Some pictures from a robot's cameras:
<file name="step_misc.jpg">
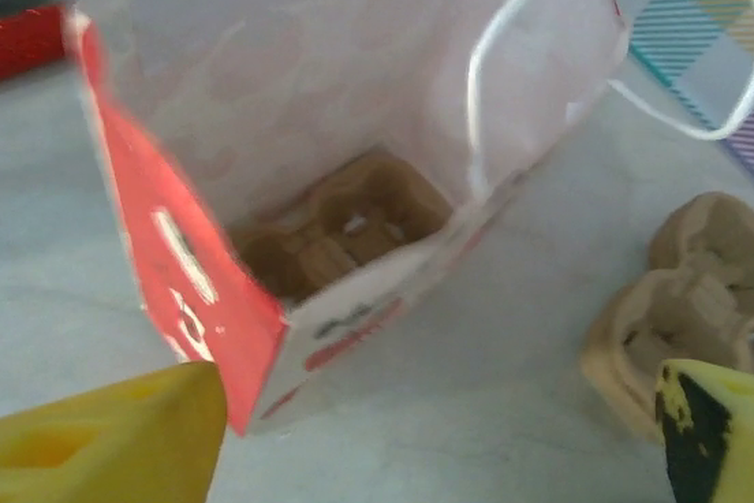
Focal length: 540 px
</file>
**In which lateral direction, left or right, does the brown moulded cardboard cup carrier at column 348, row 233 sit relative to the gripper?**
left

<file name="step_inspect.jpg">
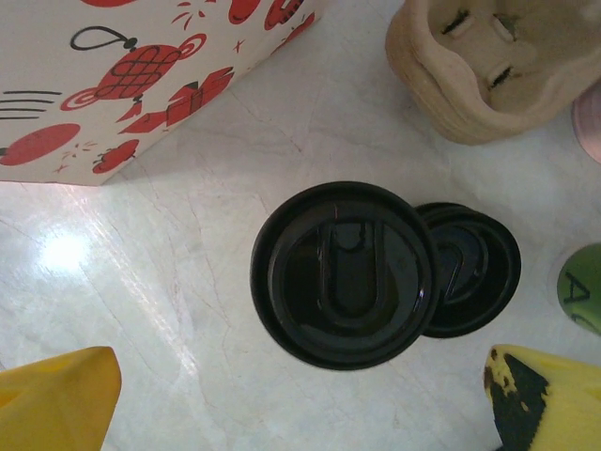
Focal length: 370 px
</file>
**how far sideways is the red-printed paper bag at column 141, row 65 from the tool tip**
left 64 mm

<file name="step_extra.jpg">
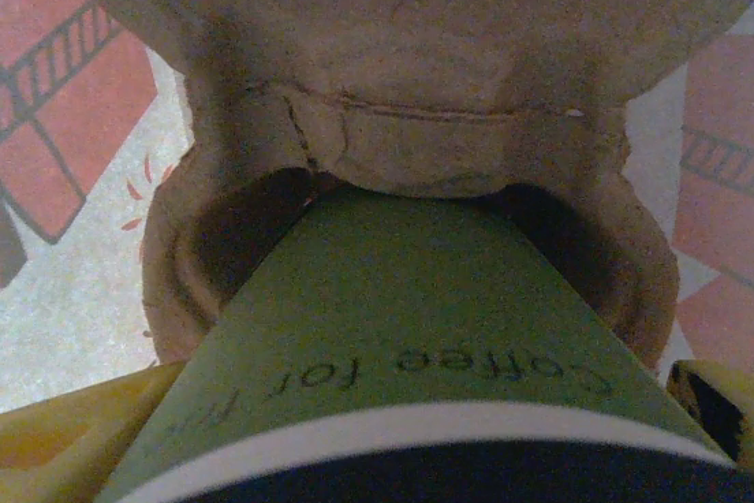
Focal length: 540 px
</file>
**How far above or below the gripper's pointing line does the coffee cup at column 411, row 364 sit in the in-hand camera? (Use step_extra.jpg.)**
up 31 mm

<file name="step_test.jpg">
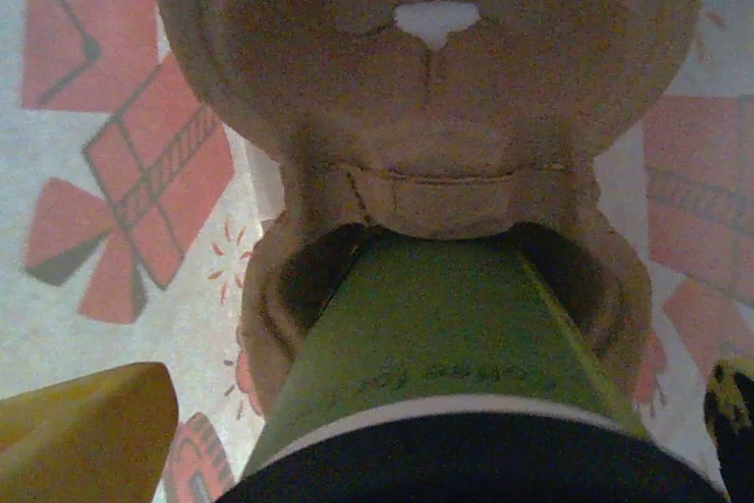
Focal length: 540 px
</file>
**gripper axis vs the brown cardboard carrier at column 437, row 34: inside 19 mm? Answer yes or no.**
no

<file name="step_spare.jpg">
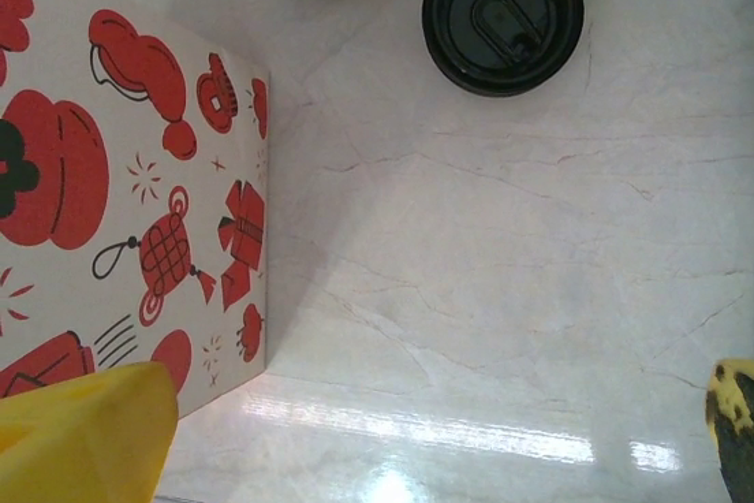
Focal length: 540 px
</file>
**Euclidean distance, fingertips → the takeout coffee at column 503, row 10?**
267 mm

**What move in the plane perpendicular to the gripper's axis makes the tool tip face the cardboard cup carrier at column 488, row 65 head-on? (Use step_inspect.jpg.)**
right 122 mm and up 62 mm

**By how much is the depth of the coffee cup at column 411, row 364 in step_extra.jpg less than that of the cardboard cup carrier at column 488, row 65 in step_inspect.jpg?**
180 mm

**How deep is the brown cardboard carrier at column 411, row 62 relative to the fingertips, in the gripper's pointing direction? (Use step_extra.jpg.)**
21 mm

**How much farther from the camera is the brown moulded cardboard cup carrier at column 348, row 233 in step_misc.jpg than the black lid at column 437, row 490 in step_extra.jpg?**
370 mm

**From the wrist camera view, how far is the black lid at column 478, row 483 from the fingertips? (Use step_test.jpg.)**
46 mm

